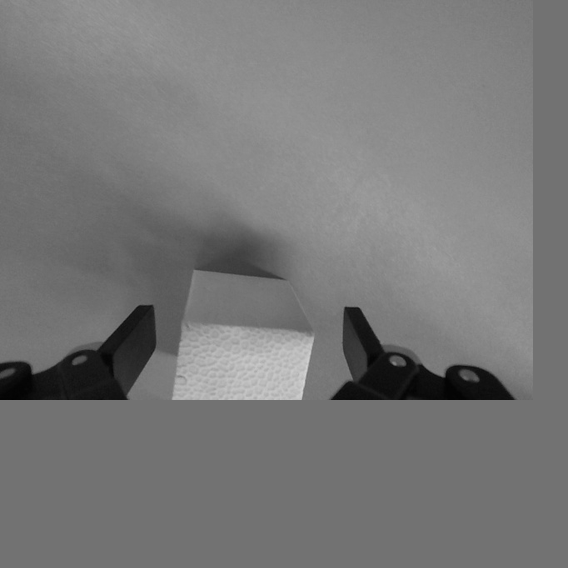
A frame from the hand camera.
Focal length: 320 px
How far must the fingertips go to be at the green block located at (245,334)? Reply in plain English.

Estimated at 27 millimeters.

